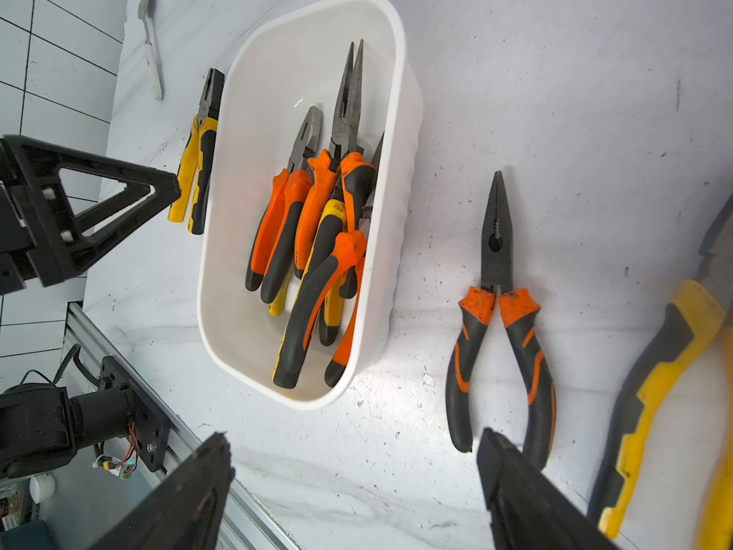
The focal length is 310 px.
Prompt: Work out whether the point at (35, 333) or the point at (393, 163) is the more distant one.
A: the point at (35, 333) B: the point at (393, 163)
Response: A

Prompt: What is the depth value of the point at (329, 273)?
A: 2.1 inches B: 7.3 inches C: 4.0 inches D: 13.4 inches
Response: B

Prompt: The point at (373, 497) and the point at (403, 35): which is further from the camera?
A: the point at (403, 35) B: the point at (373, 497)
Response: B

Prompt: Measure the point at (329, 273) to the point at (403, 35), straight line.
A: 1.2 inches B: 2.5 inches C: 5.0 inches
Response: C

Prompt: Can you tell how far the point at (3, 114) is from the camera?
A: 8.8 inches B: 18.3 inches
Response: B

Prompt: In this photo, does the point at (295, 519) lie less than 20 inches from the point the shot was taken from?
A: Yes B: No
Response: A

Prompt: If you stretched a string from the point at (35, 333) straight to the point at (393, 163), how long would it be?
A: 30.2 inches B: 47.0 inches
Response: A

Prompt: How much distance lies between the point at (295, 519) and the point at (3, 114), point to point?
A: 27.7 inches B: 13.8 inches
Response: A

